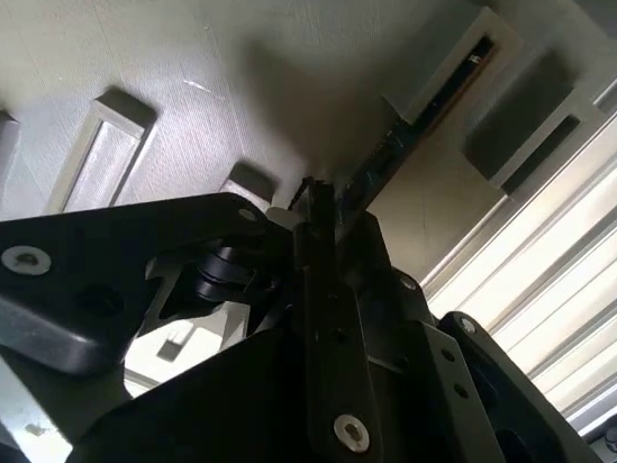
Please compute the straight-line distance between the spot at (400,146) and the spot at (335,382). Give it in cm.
8.8
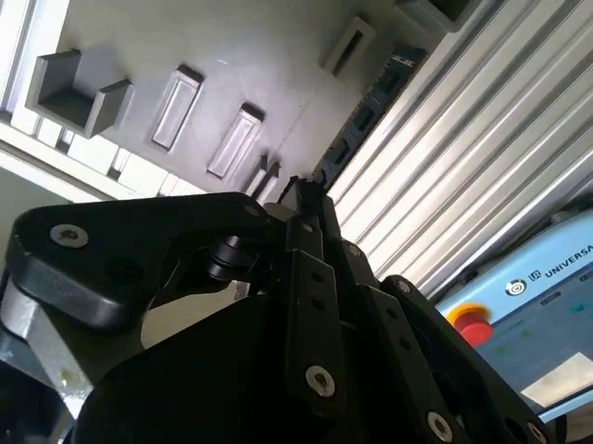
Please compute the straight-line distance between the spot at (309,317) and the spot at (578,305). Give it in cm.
35.9
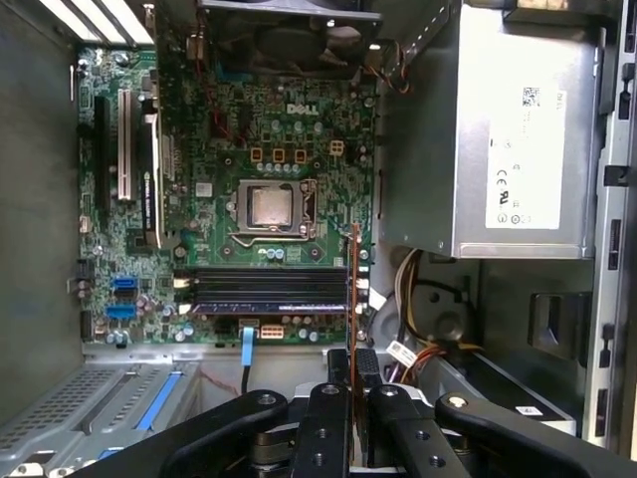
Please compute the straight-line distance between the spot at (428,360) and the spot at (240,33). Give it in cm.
27.9
